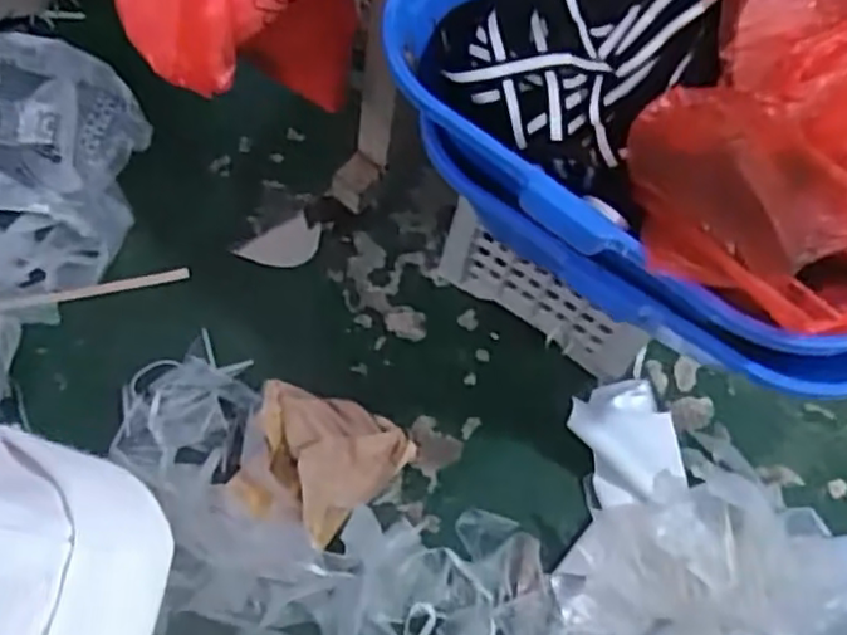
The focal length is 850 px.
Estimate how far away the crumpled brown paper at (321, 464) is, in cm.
108.2
